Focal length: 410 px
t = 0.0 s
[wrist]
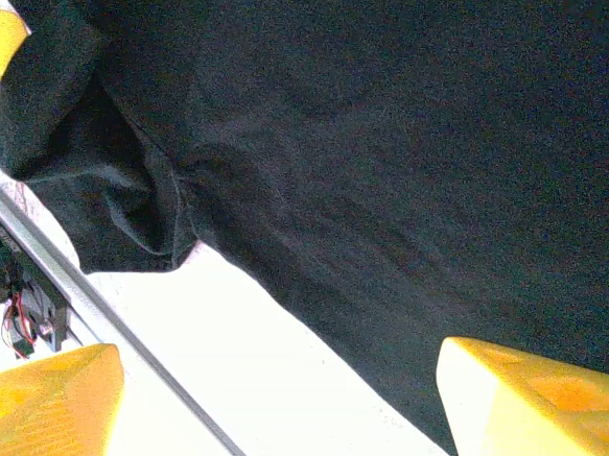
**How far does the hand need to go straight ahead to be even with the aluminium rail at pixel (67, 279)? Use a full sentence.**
To be level with the aluminium rail at pixel (67, 279), the gripper must still advance 20.7 centimetres.

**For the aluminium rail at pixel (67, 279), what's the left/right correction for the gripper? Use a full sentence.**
Centering the tool tip on the aluminium rail at pixel (67, 279) calls for a sideways translation of 17.2 centimetres to the left.

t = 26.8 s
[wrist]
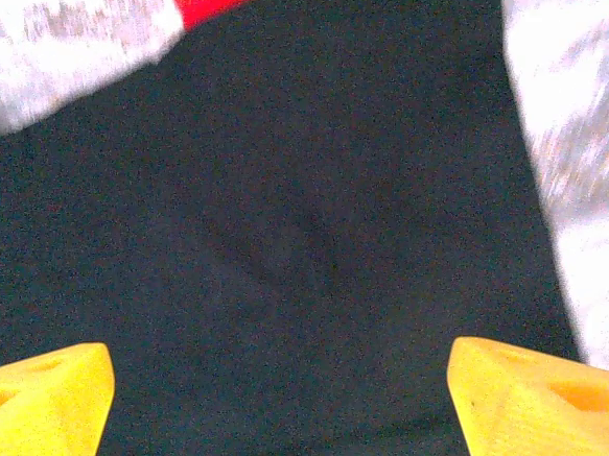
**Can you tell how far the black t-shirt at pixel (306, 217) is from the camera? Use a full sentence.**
From the lens, the black t-shirt at pixel (306, 217) is about 23.3 centimetres away.

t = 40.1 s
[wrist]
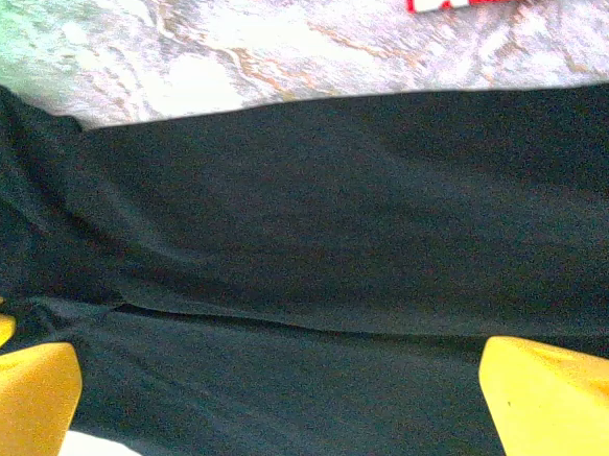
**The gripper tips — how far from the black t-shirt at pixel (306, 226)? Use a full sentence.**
The gap between the jaw tips and the black t-shirt at pixel (306, 226) is about 14.4 centimetres.

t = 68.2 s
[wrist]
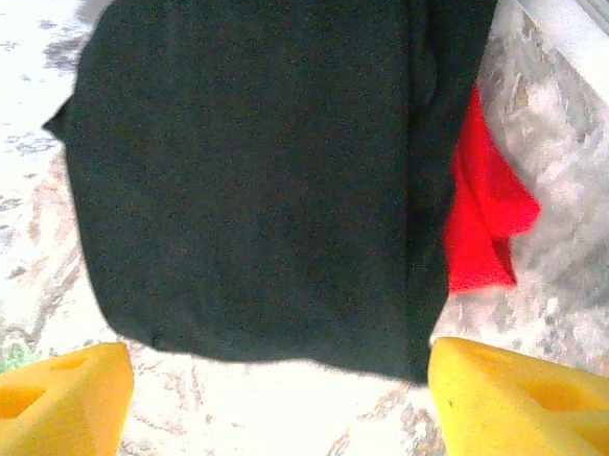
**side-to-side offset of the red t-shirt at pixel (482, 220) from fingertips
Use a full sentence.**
To be in line with the red t-shirt at pixel (482, 220), the fingertips should slide 8.5 centimetres to the right.

